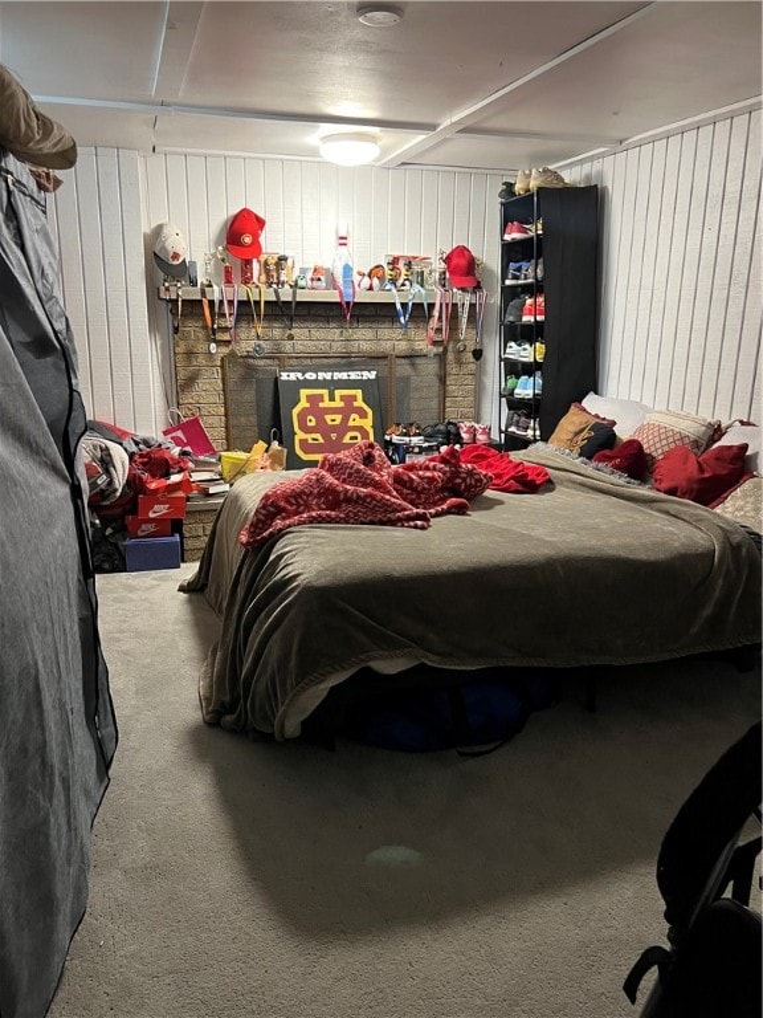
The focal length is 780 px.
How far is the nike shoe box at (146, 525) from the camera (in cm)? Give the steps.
Opposite edges: (126, 527), (171, 527)
Physical span ≈ 25.6 cm
Span in the image = 171 − 126 = 45 px
Depth = focal length × physical span ÷ span in the image = 780 × 25.6 ÷ 45 = 443.7 cm
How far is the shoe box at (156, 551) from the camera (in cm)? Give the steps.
Opposite edges: (124, 556), (181, 551)
Physical span ≈ 31.9 cm
Span in the image = √((181 − 124)² + (556 − 551)²) = 57 px
Depth = focal length × physical span ÷ span in the image = 780 × 31.9 ÷ 57 = 436.5 cm
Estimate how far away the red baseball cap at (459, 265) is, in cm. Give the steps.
Opposite edges: (461, 244), (461, 291)
Physical span ≈ 33.4 cm
Span in the image = 291 − 244 = 47 px
Depth = focal length × physical span ÷ span in the image = 780 × 33.4 ÷ 47 = 554.3 cm
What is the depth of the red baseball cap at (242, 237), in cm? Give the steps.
Opposite edges: (245, 207), (245, 260)
Physical span ≈ 35.5 cm
Span in the image = 260 − 207 = 53 px
Depth = focal length × physical span ÷ span in the image = 780 × 35.5 ÷ 53 = 522.5 cm
